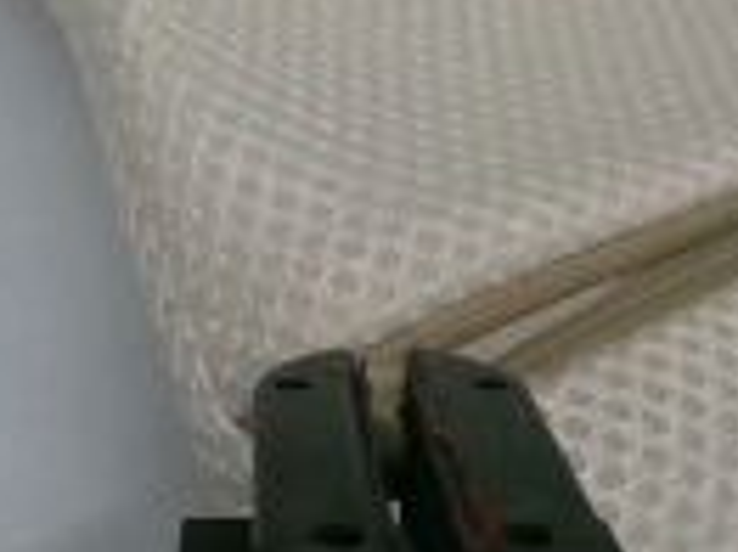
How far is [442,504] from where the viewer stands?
0.086 m

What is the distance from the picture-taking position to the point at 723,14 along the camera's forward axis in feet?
0.661

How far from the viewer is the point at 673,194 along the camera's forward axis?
6.66 inches

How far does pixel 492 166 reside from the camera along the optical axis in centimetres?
16.8

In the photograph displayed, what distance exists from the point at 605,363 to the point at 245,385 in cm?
4.5

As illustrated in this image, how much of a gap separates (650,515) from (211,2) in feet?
0.317

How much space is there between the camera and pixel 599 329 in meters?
0.156

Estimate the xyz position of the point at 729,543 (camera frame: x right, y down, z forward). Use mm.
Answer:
(40, 30, 137)

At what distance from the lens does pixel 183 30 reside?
17.4cm

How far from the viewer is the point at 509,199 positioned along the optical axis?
162 millimetres

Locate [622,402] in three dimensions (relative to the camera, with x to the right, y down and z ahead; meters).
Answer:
(0.029, 0.015, 0.146)

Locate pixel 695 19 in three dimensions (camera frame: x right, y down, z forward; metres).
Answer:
(0.050, -0.039, 0.200)

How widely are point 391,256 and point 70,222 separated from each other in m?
0.051

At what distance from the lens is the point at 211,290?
0.145 meters

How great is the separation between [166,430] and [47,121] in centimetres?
5.5

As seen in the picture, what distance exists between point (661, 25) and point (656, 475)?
0.283 feet

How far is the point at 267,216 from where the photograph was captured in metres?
0.150
